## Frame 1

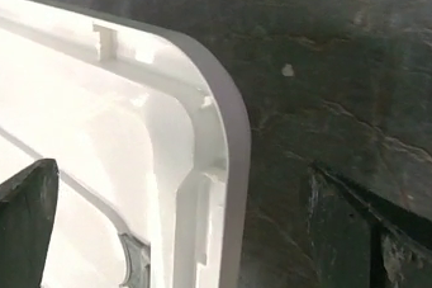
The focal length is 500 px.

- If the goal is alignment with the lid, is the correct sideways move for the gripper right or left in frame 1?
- left
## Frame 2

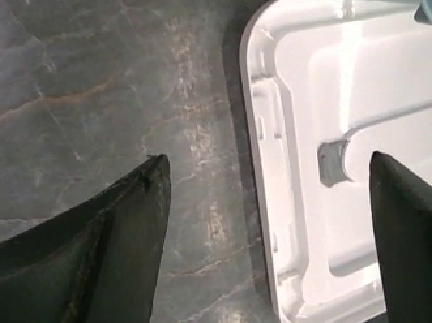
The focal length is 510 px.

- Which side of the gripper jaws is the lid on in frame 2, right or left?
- right
